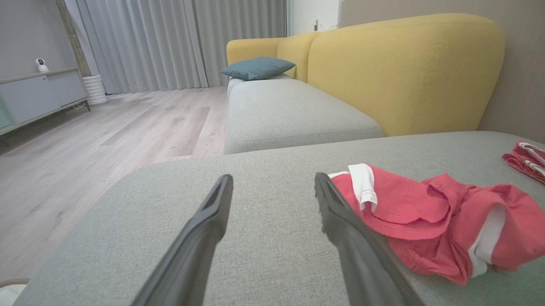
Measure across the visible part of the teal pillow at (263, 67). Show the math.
True span ≈ 66.1 cm
Opposite edges: (221, 71), (295, 65)
Span in the image = √((295 - 221)² + (71 - 65)²) = 74 px
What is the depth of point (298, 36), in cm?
187.5
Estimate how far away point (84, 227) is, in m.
0.316
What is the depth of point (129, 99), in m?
2.949
